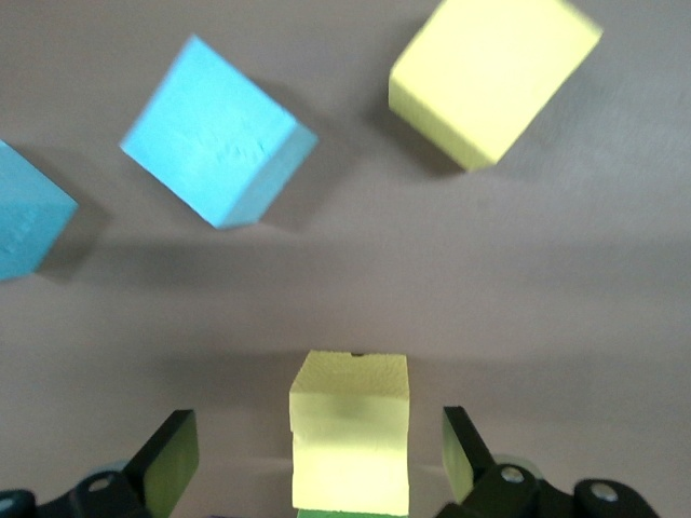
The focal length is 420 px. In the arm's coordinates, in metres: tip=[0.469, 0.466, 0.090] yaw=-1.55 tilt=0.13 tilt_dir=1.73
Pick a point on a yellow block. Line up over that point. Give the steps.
Yellow block: at (351, 425)
Where the gripper would land: (348, 338)
Gap right in the image ~ 0.008 m
Gap up in the image ~ -0.024 m
Image right, in the arm's axes = (cos(yaw), sin(yaw)) = (cos(-1.55), sin(-1.55)) = (0.021, -1.000)
Image up, in the arm's axes = (-sin(yaw), cos(yaw)) = (1.000, 0.021)
Move = gap right * image right + gap up * image up = 0.008 * (0.021, -1.000) + (-0.024) * (1.000, 0.021) = (-0.024, -0.009) m
Goal = tip + move = (0.469, 0.466) + (-0.024, -0.009) = (0.445, 0.457) m
Length of the move = sqrt((-0.024)**2 + (-0.009)**2) = 0.026 m
Lined up before the move (within 0.02 m)? 0.026 >= 0.02, so no
